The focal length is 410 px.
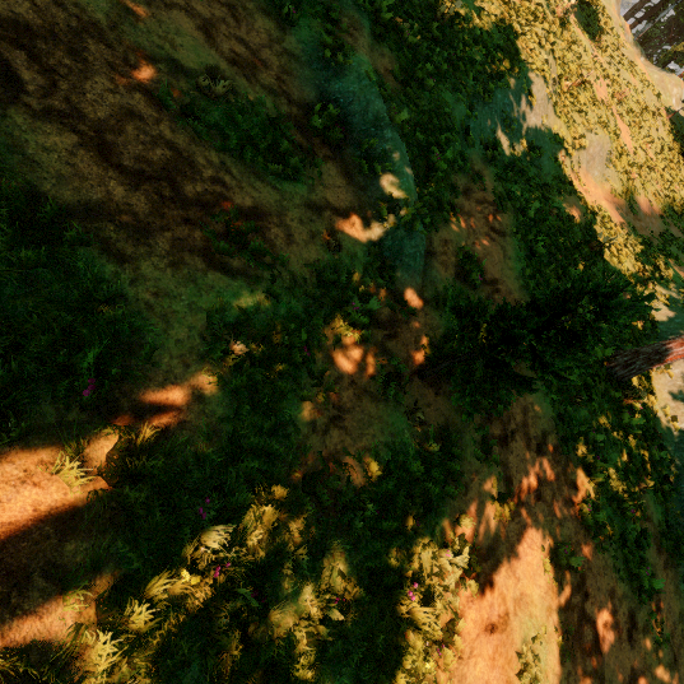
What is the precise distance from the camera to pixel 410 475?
6.45 metres

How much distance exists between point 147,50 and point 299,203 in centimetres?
278

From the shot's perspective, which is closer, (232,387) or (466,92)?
(232,387)

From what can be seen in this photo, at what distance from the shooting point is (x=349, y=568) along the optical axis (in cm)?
535

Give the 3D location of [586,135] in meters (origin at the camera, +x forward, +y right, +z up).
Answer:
(15.56, 9.96, 8.40)

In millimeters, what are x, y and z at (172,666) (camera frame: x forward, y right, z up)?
(3618, -1384, -2668)

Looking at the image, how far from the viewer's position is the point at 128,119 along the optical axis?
487cm

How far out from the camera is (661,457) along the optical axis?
11.7 meters

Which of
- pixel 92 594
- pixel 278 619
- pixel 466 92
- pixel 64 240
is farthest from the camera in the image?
pixel 466 92

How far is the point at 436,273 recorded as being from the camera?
28.7 feet

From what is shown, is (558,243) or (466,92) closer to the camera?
(466,92)

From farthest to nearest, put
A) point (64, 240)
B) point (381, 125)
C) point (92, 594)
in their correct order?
point (381, 125) → point (64, 240) → point (92, 594)

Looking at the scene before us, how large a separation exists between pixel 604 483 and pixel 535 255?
6286 millimetres

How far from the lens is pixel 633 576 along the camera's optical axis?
940cm

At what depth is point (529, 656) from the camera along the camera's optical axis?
22.6ft

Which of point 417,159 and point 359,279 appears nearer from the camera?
point 359,279

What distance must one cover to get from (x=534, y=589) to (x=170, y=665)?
6.53 m

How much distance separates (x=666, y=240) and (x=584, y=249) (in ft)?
29.1

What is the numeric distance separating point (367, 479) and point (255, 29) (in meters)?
7.84

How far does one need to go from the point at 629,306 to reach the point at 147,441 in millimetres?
5568

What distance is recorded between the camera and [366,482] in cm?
590

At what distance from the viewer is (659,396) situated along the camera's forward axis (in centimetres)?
1262

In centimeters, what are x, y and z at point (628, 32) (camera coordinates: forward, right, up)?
(3374, 2584, 2790)
